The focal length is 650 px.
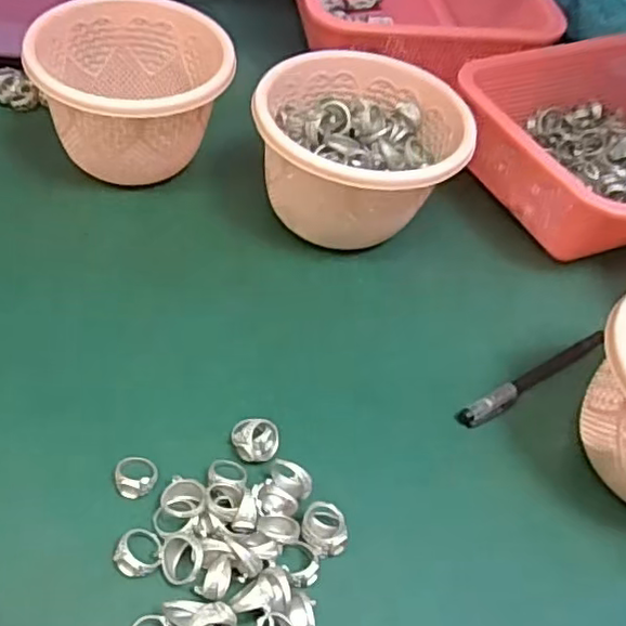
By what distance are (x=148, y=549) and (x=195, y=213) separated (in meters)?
0.281

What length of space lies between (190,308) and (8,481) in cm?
17.1

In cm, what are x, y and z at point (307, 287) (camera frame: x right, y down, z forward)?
(-0.9, -1.5, 48.1)

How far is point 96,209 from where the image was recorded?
49.2cm

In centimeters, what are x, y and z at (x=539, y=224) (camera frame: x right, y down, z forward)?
(16.9, -6.3, 56.7)

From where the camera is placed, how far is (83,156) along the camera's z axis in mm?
492

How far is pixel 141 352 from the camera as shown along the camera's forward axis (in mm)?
409

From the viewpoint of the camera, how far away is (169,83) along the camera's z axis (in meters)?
0.567

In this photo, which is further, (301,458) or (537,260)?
(537,260)

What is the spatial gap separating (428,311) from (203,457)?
20.9 cm

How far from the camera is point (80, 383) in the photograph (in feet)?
1.250

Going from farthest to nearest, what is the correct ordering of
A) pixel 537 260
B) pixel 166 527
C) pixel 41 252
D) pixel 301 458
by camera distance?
pixel 537 260 > pixel 41 252 > pixel 301 458 > pixel 166 527

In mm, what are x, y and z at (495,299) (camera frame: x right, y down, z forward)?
(128, -5, 519)

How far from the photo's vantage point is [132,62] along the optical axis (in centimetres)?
55.7

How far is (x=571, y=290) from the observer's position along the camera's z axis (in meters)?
0.531

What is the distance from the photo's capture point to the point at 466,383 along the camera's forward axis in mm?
448

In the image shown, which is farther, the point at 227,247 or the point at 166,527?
the point at 227,247

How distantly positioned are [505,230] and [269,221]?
0.626 feet

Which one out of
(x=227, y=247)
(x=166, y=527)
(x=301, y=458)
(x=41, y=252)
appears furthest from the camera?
(x=227, y=247)

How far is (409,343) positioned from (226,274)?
5.40 inches

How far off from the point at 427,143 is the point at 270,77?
0.430 feet

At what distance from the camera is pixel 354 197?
0.454 meters

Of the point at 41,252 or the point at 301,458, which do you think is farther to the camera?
the point at 41,252
